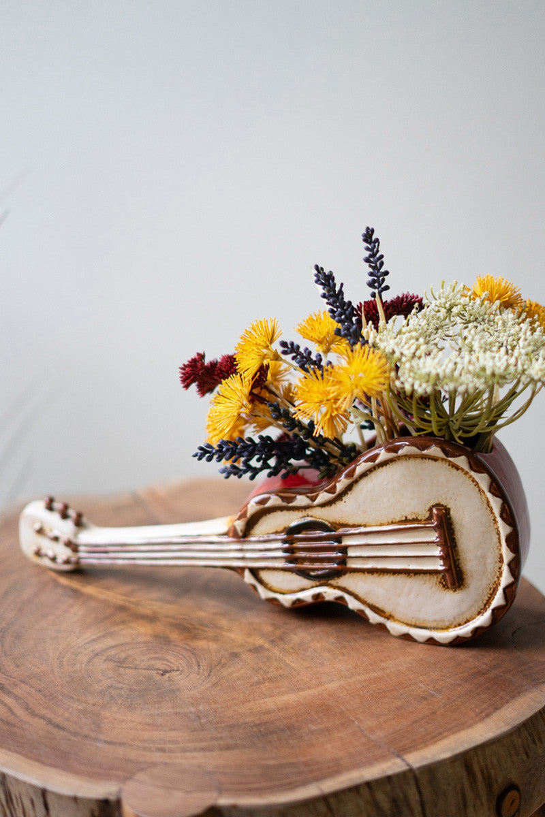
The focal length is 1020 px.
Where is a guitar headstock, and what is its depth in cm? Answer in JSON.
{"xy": [50, 534], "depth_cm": 58.6}
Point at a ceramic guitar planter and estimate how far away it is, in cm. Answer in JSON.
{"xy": [343, 538], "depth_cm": 50.0}
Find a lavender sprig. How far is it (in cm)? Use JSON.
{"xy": [266, 457], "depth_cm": 50.2}
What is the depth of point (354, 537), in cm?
49.7
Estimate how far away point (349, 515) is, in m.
0.50
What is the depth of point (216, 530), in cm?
52.7
